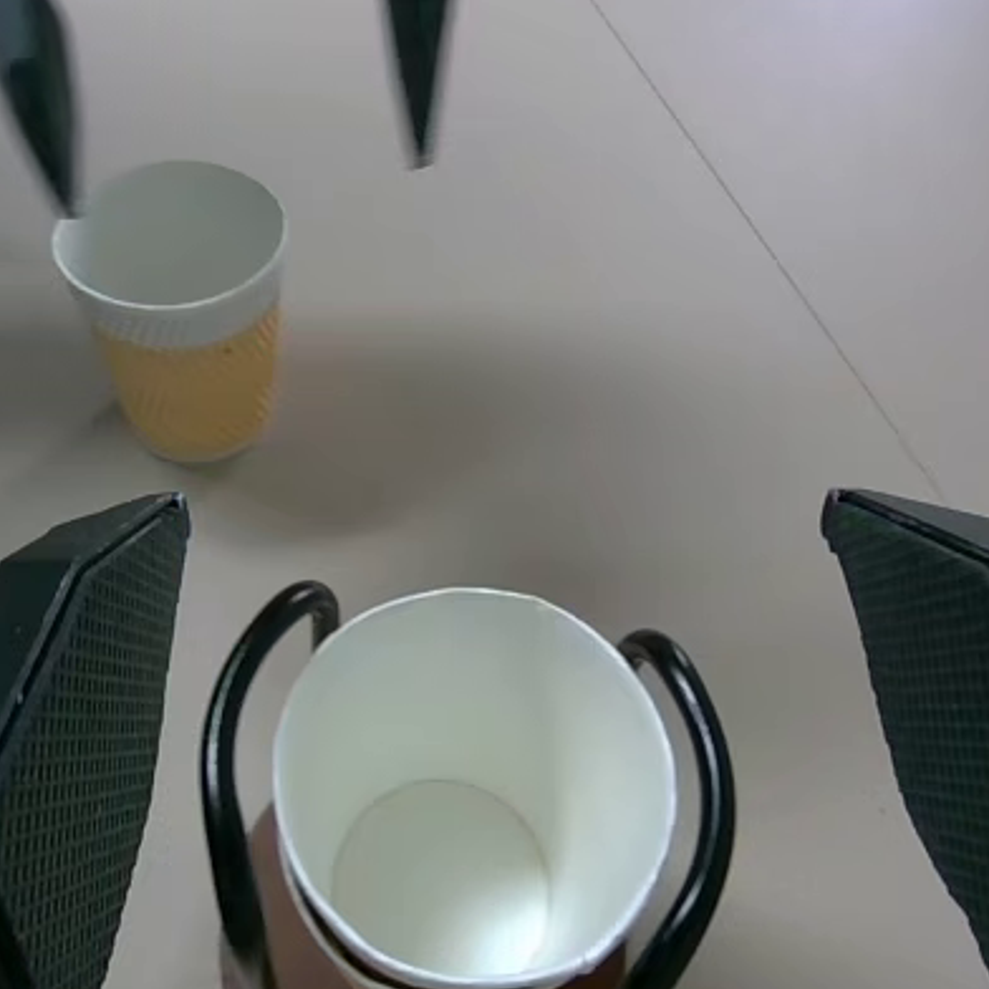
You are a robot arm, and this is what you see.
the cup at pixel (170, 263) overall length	98 mm
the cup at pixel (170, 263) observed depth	342 mm
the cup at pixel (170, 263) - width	62 mm
